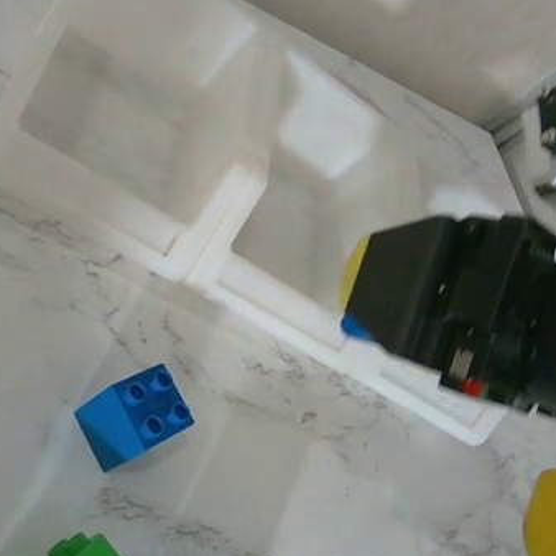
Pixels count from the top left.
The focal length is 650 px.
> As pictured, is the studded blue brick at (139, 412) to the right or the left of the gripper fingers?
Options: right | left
left
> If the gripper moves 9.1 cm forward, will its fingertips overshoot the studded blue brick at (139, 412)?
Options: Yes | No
No
